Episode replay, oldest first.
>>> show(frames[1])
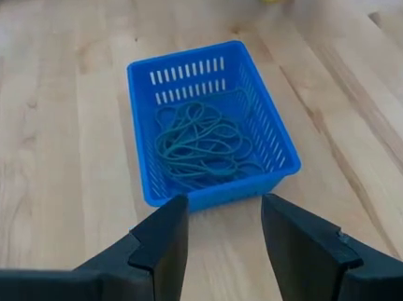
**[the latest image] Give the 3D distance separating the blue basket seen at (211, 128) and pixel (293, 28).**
approx. 19.5 cm

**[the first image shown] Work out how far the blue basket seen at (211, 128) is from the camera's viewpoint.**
approx. 29.3 cm

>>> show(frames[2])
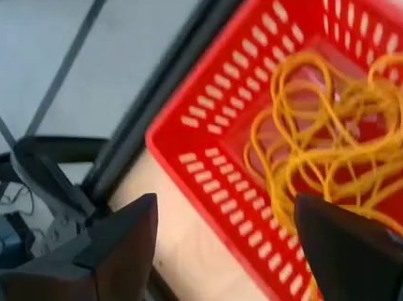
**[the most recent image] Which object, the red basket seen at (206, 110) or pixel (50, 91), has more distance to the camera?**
pixel (50, 91)

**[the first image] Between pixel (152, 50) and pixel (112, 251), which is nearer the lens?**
pixel (112, 251)

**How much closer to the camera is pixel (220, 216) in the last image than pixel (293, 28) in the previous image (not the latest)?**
24.3 cm

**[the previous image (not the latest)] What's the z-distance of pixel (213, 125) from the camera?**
approx. 29.6 cm

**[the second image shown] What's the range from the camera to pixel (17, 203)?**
approx. 166.5 cm

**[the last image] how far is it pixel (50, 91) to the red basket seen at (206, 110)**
approx. 163.7 cm

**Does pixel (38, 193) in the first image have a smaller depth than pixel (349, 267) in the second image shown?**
no

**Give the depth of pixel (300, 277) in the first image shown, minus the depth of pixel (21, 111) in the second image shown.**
-163.7 cm

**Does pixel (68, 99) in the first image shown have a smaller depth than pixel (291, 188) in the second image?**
no

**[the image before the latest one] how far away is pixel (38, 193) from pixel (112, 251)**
approx. 25.6 cm

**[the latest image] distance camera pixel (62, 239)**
approx. 23.4 cm

